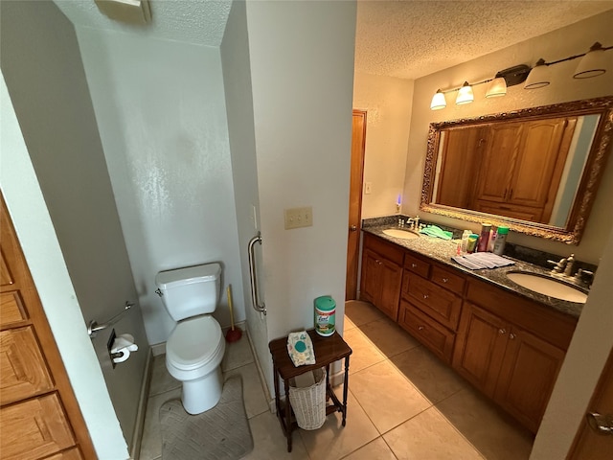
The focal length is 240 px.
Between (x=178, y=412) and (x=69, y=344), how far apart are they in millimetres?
898

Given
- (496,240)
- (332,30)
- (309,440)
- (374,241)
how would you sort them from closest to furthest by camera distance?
(332,30) → (309,440) → (496,240) → (374,241)

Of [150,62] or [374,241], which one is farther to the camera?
[374,241]

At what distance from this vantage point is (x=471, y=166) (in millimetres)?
2008

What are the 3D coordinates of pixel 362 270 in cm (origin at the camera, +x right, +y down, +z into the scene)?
(62, 45, 260)

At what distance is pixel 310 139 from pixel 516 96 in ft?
5.40

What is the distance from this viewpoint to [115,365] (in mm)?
1211

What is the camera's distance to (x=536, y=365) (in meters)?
1.26

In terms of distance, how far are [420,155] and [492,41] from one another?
95 cm

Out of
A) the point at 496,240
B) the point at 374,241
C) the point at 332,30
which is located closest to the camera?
the point at 332,30

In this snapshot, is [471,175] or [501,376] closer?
[501,376]

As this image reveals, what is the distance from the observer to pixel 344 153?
4.13 ft

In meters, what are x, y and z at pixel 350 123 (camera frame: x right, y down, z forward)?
(0.22, -0.55, 1.22)

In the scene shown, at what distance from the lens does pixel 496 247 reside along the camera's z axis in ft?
5.82

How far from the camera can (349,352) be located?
131 cm

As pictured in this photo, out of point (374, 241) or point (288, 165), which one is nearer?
point (288, 165)

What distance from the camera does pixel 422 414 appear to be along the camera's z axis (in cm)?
152

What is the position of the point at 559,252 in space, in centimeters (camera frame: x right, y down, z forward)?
(166, 15, 155)

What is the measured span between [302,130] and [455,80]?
1773 mm

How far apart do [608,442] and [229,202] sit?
2.09 meters

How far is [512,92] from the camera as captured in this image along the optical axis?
1.70 metres

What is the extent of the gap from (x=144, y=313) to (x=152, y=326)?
0.14 meters

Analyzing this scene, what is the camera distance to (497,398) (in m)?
1.47
